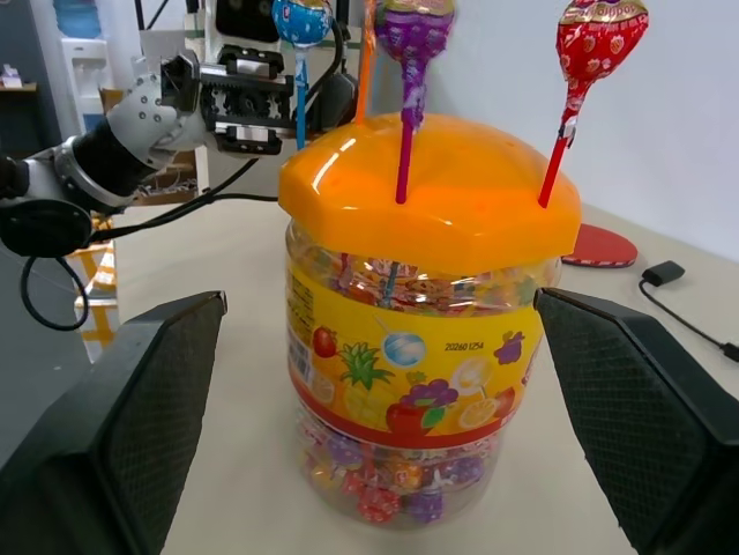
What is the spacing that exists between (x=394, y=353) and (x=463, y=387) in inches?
1.37

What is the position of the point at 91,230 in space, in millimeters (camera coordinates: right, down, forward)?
(-222, -35, 369)

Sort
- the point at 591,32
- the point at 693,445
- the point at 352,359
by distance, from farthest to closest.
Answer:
the point at 352,359, the point at 591,32, the point at 693,445

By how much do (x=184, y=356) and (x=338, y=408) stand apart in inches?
5.60

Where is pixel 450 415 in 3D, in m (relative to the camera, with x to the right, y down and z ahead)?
(0.038, 0.063, 0.200)

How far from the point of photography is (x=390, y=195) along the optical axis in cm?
16.0

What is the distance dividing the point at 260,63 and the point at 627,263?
52.2cm

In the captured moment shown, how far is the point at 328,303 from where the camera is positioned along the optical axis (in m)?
0.188

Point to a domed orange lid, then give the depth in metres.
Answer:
(428, 192), 0.161 metres

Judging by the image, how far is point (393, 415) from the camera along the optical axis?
200 millimetres

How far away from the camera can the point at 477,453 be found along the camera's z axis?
0.229 metres

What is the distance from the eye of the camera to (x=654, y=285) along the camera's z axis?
0.538m

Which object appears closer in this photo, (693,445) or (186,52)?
(693,445)

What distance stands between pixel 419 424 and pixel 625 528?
0.135m

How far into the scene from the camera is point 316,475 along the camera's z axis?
10.19 inches

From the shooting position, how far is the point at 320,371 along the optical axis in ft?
0.685

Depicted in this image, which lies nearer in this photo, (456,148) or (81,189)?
(456,148)

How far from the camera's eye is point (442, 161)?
17.3cm
